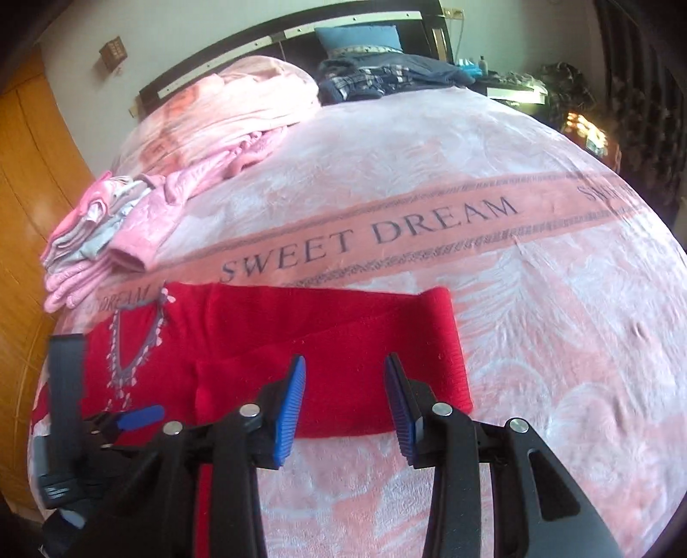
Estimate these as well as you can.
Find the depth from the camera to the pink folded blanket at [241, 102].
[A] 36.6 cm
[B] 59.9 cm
[B]
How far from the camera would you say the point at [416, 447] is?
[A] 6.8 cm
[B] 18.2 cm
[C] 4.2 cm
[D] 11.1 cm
[A]
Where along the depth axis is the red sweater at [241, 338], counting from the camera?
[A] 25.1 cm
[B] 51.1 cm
[A]
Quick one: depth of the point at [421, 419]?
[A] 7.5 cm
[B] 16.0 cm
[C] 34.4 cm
[A]
